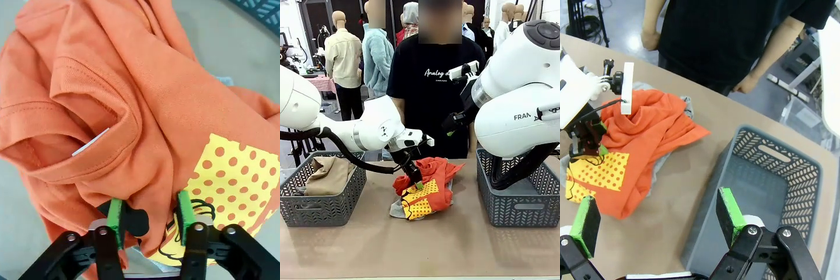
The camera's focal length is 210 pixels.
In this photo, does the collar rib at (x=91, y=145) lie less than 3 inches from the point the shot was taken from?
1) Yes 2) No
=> 2) No
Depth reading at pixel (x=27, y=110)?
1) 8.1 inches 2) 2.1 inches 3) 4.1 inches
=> 3) 4.1 inches
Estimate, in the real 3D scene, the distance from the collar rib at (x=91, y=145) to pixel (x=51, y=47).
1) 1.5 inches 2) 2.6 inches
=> 2) 2.6 inches
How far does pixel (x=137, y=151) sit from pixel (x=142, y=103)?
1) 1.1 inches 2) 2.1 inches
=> 1) 1.1 inches
